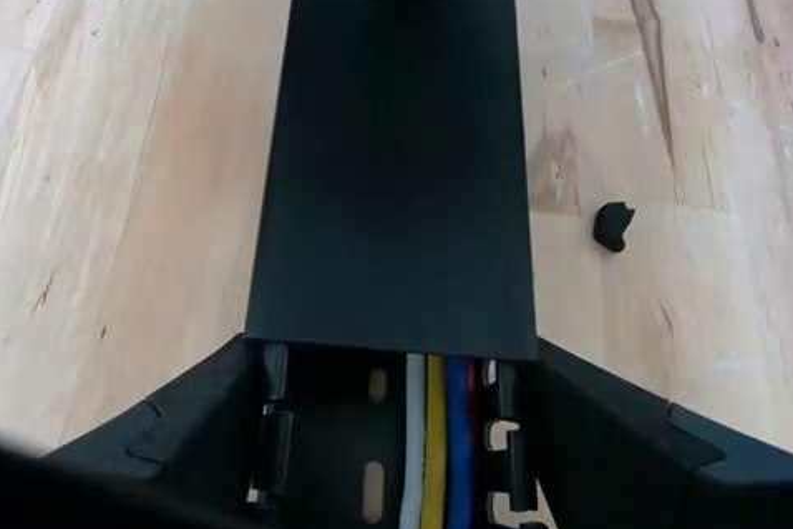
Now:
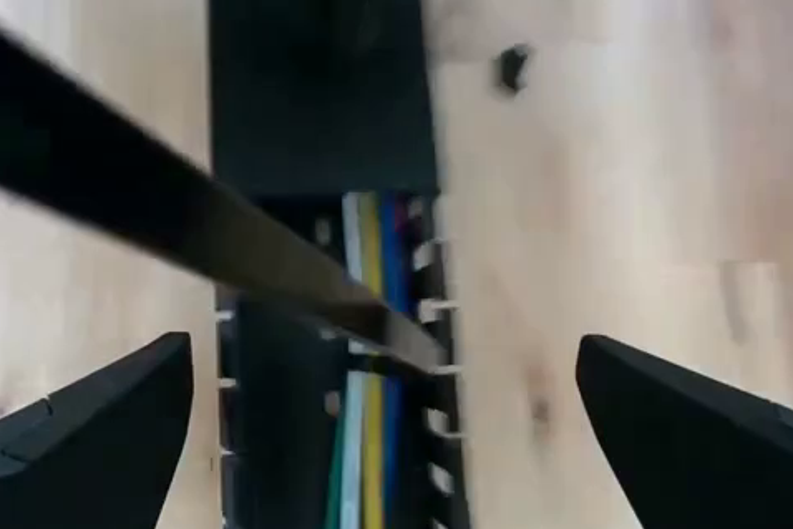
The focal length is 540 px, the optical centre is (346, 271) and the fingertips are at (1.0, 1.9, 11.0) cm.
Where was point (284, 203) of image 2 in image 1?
[334, 349]
